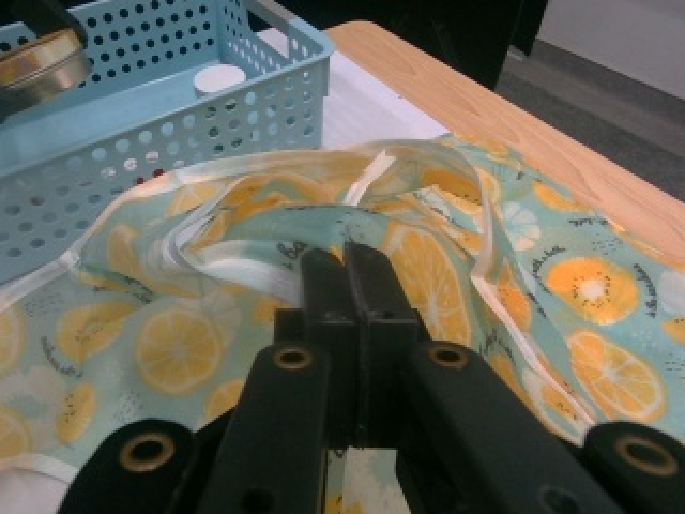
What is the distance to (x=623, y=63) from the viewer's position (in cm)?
152.2

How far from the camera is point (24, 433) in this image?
8.37 inches

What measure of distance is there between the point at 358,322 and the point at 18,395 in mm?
209

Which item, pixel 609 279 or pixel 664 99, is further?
pixel 664 99

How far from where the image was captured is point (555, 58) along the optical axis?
1.684 meters

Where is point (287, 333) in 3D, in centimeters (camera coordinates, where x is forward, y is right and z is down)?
(8.8, -1.1, 1.5)

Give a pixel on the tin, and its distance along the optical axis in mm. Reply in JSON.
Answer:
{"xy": [37, 58], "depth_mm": 214}

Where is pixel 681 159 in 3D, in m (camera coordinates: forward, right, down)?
(1.373, 0.933, -0.270)

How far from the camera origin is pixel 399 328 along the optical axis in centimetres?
8.0

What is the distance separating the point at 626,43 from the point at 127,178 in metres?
1.671

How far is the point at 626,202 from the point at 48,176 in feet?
1.312

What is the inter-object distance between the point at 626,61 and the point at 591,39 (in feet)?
0.423

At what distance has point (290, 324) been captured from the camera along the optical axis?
0.295 ft

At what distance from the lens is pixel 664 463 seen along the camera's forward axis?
0.058 metres

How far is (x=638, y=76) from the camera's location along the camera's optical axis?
1506 mm

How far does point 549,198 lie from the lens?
13.14 inches

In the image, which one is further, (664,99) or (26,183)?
(664,99)
